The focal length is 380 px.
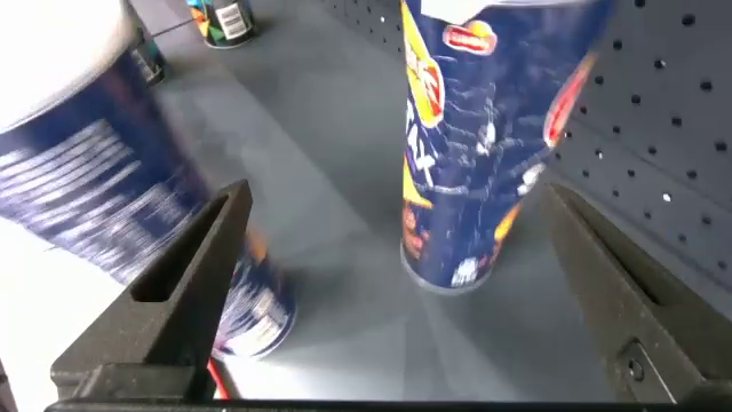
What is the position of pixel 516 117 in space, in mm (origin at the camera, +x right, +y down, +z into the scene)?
(51, -30, 129)

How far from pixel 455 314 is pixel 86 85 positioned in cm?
22.5

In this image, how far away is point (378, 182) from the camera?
0.315 meters

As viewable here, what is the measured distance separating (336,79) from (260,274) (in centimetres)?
26.4

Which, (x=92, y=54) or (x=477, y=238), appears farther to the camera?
(x=477, y=238)

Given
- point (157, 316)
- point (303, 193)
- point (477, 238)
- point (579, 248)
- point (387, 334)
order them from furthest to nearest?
point (303, 193), point (387, 334), point (477, 238), point (579, 248), point (157, 316)

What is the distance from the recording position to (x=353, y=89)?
0.385 m

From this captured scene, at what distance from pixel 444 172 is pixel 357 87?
256 millimetres

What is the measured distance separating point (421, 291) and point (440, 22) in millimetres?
187

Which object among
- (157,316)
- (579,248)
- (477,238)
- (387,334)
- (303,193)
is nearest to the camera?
(157,316)

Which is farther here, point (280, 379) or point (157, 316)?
point (280, 379)

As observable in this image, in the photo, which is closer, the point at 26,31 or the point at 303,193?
the point at 26,31

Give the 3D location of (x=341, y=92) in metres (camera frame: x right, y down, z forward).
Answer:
(-0.028, -0.116, 0.386)

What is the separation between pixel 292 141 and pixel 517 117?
0.256 meters

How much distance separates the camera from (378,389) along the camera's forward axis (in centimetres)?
22.6

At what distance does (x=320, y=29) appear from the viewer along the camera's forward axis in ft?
1.492

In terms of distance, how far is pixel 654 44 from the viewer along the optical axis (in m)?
0.208

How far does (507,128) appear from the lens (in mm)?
133

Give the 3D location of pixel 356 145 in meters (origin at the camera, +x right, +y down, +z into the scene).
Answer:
(-0.011, -0.053, 0.341)

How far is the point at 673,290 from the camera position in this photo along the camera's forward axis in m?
0.078

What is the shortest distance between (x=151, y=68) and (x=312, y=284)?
0.315 meters

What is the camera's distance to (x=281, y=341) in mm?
247

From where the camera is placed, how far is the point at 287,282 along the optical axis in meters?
0.272
